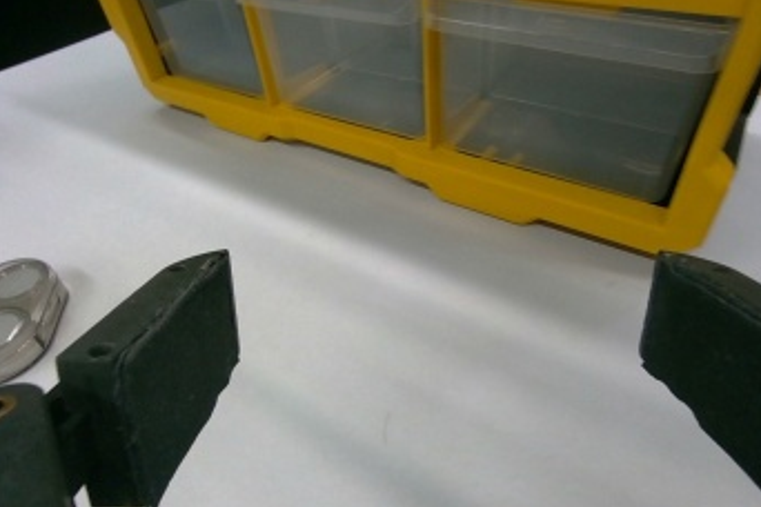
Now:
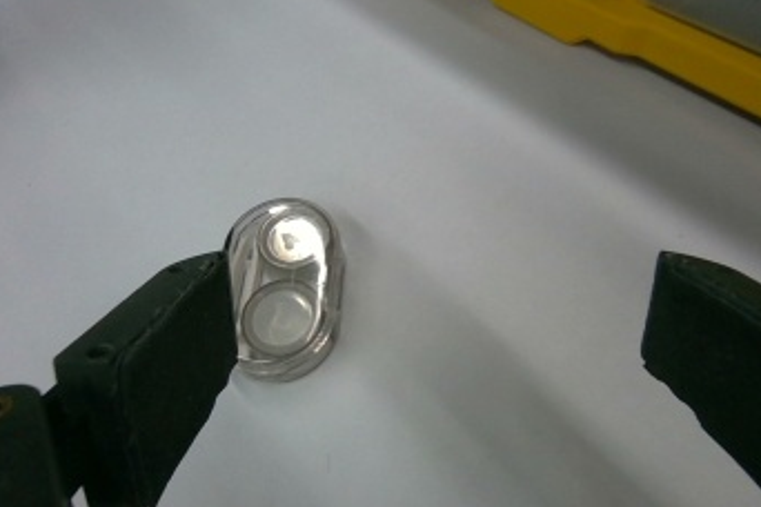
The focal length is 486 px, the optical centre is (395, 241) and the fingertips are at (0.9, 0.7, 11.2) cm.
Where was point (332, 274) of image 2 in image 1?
[46, 300]
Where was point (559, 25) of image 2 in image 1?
[249, 129]
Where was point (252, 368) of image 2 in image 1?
out of view
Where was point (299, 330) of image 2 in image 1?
[6, 337]
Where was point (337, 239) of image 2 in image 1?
[58, 281]
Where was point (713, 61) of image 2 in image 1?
[329, 131]
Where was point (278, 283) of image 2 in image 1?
out of view
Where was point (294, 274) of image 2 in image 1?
[11, 303]
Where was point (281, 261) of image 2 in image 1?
[1, 296]
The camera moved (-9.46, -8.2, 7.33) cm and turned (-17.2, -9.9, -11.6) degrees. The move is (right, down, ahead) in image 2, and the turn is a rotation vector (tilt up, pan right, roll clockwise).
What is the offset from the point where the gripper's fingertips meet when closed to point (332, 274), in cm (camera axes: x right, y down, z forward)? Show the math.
Same point in image 1: (46, 300)
Lens distortion: small
With the camera's turn undone = (46, 300) rotated by (17.2, 9.9, 11.6) degrees = (162, 96)
Shift in y = 96 - 274 = -178 px
Pixels from centre = 96 - 241 = -145 px
Depth = (focal length × move down - pixels from centre × move ahead) / shift = (486 × (-8.2) - (-145) × 7.33) / (-178) = (-3985.2 - (-1062.85)) / (-178) = -2922.35 / (-178) = 16.4 cm
Right of the camera = (x - centre x) × depth / focal length = (332 - 395) × 16.4 / 486 = -2.1 cm
Down from the camera = (y - centre y) × depth / focal length = (274 - 241) × 16.4 / 486 = 1.1 cm
Offset = (right, down, depth) - fingertips = (-2.1, 1.1, 16.4) - (0.9, 0.7, 11.2) = (-3.0, 0.4, 5.2) cm
Would closing now pinch that exact spot? no
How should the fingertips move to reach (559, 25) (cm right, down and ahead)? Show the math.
Same point in image 1: (249, 129)
Lens distortion: small
With the camera's turn undone = (249, 129) rotated by (17.2, 9.9, 11.6) degrees = (367, -56)
Shift in x = 367 - 559 = -192 px
Pixels from centre = 367 - 395 = -28 px
Depth = (focal length × move right - pixels from centre × move ahead) / shift = (486 × (-9.46) - (-28) × 7.33) / (-192) = (-4597.56 - (-205.24)) / (-192) = -4392.32 / (-192) = 22.9 cm
Right of the camera = (x - centre x) × depth / focal length = (559 - 395) × 22.9 / 486 = 7.7 cm
Down from the camera = (y - centre y) × depth / focal length = (25 - 241) × 22.9 / 486 = -10.2 cm
Offset = (right, down, depth) - fingertips = (7.7, -10.2, 22.9) - (0.9, 0.7, 11.2) = (6.8, -10.9, 11.7) cm
Would closing now pinch that exact spot? no
